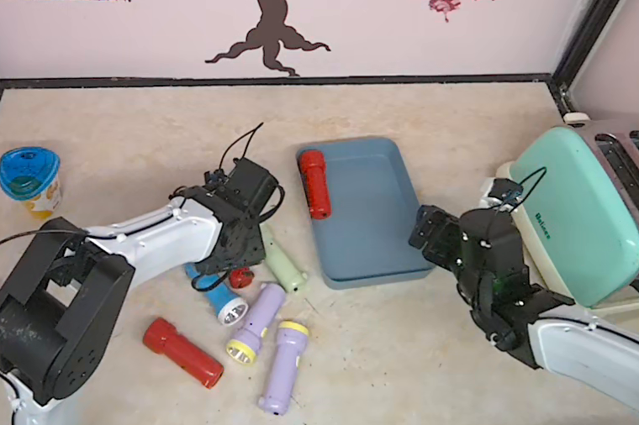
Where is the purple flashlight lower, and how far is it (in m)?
(294, 336), 0.864 m
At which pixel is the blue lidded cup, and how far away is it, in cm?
(30, 175), 95.7 cm
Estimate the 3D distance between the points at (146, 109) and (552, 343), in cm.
81.9
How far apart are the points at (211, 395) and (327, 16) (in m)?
0.716
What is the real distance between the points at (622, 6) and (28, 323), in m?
1.117
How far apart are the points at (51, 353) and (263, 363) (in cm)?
44.4
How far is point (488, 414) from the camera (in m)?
0.833
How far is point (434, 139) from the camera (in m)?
1.147
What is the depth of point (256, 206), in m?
0.792
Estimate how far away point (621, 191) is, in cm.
83.2
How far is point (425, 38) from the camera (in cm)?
121.2
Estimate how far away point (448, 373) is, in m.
0.869
